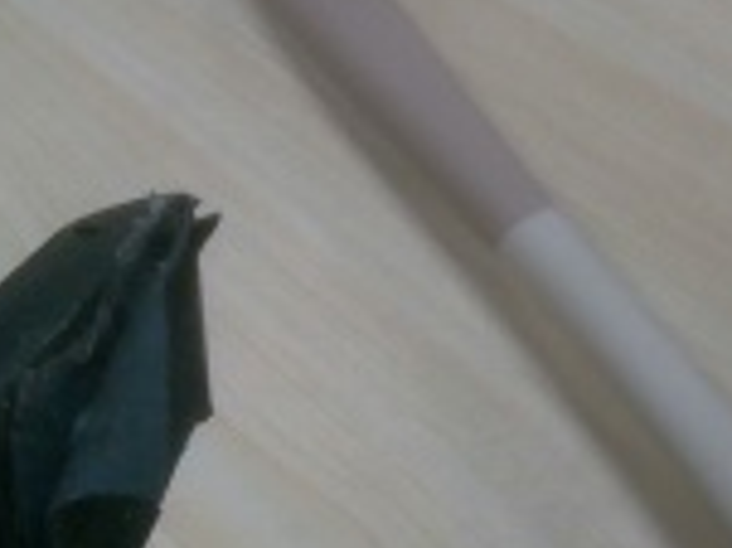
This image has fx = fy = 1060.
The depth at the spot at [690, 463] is 17.5 centimetres.
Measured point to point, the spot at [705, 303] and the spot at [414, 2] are 10.6 centimetres apart.
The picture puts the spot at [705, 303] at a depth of 19.8 centimetres.
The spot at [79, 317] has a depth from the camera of 7.7 centimetres.
